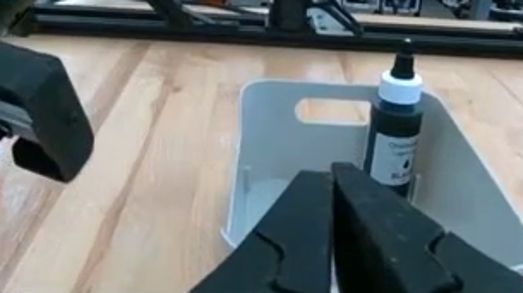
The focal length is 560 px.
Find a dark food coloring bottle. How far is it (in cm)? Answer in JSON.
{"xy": [396, 105], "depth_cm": 36.6}
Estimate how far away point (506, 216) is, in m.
0.267
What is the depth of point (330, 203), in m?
0.086
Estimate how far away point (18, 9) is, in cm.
23.7
